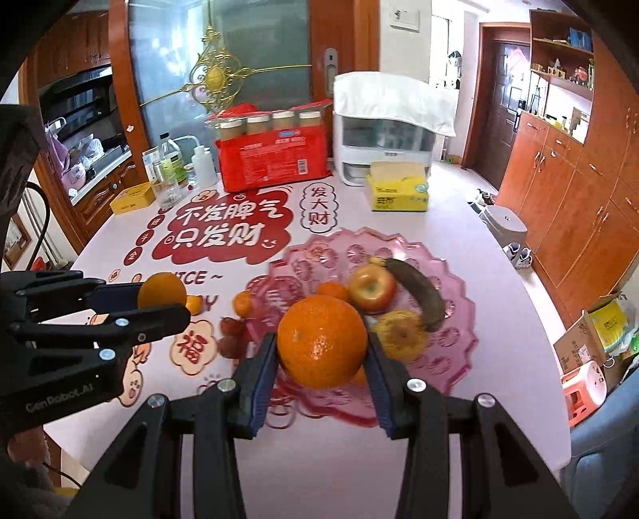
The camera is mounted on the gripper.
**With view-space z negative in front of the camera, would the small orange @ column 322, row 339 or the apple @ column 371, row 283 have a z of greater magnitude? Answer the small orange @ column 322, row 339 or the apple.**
The apple

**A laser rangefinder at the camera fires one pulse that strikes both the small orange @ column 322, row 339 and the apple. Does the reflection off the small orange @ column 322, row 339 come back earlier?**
Yes

